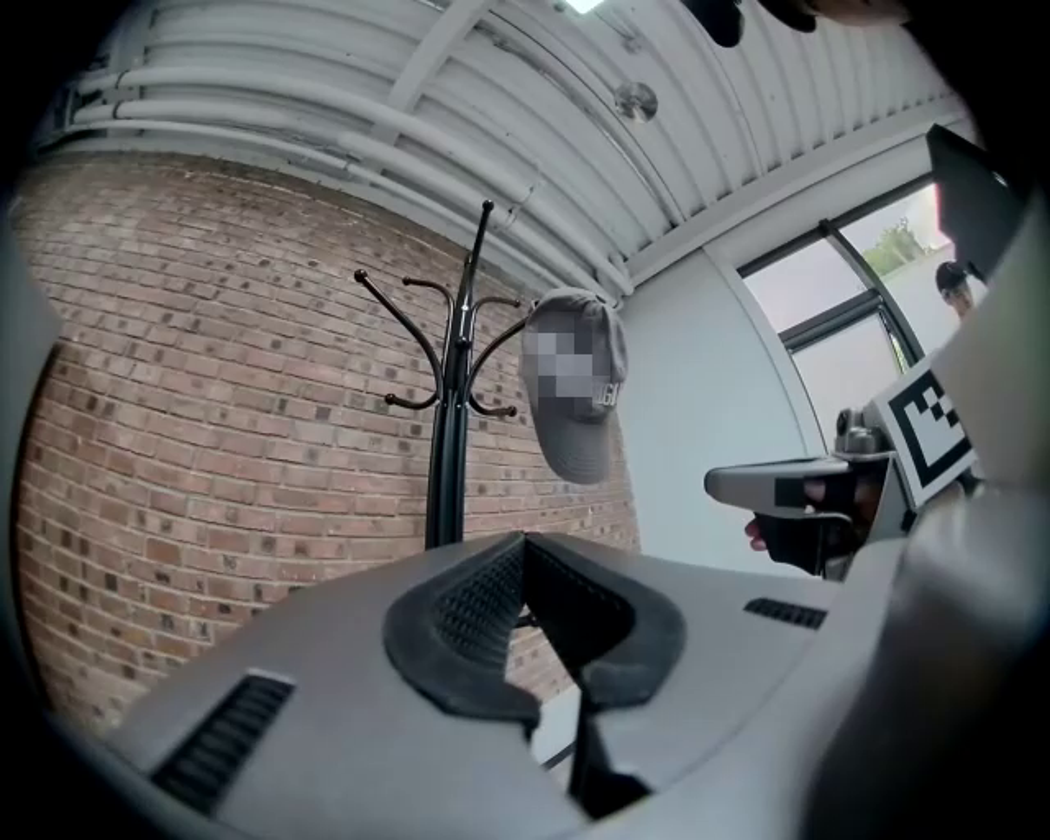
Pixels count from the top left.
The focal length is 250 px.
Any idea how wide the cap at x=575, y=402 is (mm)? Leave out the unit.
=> 112
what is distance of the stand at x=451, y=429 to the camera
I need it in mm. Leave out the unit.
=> 358
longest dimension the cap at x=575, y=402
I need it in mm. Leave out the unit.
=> 240
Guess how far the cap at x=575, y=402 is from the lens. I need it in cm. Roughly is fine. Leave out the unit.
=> 28
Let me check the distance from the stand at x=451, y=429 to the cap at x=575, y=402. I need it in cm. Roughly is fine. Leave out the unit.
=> 19
